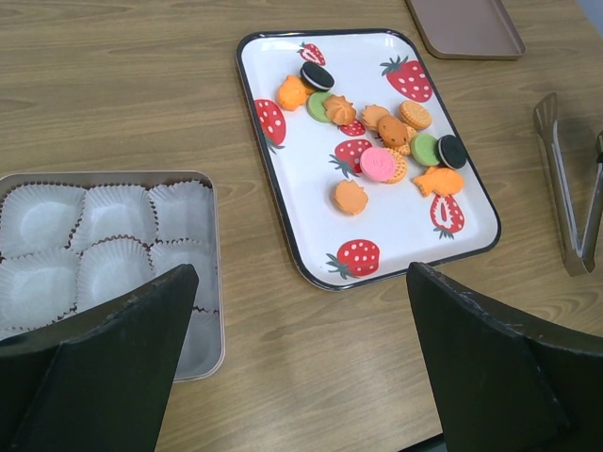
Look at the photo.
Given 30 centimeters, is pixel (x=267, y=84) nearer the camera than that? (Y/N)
N

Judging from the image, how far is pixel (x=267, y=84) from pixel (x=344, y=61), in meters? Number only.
0.124

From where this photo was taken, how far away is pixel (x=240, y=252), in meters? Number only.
0.386

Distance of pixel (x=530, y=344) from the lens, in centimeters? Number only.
7.0

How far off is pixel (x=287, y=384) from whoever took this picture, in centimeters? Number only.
34.9

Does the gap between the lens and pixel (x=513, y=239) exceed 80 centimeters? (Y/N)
N

